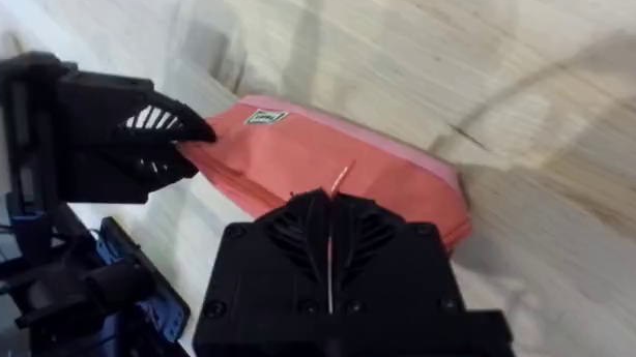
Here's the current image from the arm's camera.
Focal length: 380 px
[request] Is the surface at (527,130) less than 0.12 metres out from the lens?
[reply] no
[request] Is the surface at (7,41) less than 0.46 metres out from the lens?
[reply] no
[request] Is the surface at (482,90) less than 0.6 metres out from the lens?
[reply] yes
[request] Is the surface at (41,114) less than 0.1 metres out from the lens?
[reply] no
